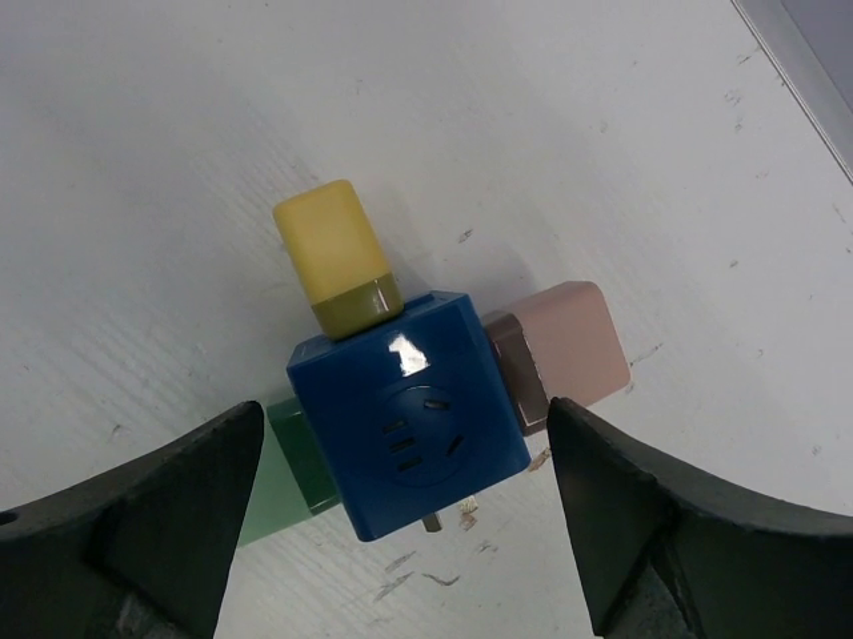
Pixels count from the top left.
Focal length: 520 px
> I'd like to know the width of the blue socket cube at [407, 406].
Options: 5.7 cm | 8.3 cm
5.7 cm
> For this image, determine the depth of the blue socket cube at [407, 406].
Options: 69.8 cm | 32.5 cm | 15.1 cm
15.1 cm
